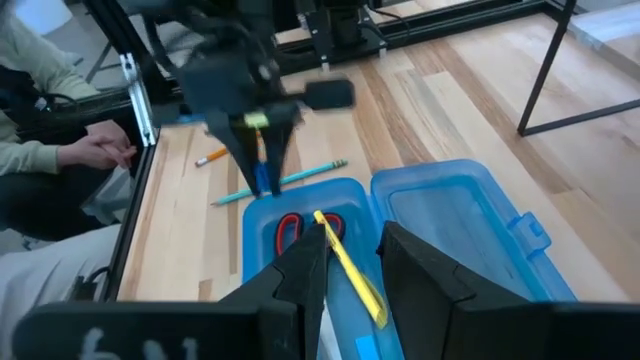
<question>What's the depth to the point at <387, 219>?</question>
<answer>36.0cm</answer>
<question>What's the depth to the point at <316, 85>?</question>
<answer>26.5cm</answer>
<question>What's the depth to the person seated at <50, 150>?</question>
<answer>61.4cm</answer>
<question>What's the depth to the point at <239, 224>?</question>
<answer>40.2cm</answer>
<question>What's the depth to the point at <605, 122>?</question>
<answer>40.9cm</answer>
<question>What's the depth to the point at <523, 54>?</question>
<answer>53.2cm</answer>
